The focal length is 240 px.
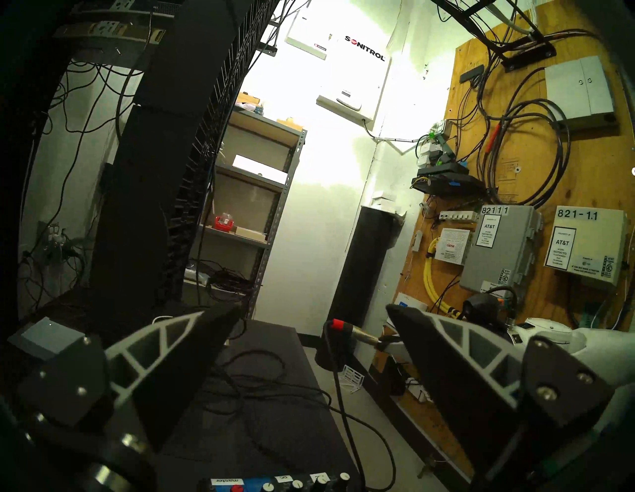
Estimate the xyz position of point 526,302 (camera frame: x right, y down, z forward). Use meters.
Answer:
(0.811, 0.225, 0.812)

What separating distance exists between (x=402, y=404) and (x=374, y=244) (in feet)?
3.414

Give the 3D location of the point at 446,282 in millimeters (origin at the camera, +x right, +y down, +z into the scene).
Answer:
(689, 199, 1224)

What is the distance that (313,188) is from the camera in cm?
184.6

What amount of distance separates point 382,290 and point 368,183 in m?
0.871

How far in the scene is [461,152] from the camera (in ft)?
4.368

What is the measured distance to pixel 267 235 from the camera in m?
1.522

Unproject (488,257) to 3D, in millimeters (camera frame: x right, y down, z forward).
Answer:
(684, 51, 894)

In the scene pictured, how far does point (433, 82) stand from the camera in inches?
68.94

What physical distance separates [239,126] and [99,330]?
151.7 cm

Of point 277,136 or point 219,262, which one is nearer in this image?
point 277,136

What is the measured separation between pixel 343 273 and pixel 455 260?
860mm

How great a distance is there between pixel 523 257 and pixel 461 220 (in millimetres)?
403

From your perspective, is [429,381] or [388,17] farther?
[388,17]

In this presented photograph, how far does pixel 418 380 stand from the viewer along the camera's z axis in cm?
120.5

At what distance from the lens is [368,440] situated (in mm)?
1136

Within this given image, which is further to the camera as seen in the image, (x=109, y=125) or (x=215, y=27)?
(x=109, y=125)

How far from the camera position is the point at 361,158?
76.42 inches

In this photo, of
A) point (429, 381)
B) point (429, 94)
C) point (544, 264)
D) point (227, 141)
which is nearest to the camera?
point (429, 381)

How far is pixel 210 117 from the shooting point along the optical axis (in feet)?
1.698

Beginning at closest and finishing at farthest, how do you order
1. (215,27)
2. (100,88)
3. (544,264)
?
(215,27) → (544,264) → (100,88)

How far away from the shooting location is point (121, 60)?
543 millimetres

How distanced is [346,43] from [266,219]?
156.0cm
